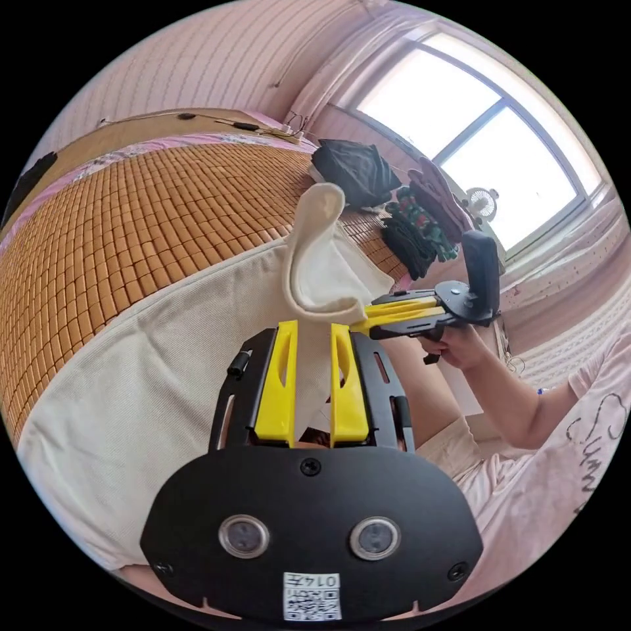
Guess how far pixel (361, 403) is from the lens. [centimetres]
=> Pixel (361, 403) sits about 7.2 centimetres away.
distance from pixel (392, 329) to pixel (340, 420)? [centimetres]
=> It comes to 14.2 centimetres.
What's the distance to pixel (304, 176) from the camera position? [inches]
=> I'd say 23.6 inches.
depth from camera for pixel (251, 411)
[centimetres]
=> Looks like 6.6 centimetres.
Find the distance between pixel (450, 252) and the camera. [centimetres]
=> Roughly 61.2 centimetres.
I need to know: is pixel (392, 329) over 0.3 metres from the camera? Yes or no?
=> No
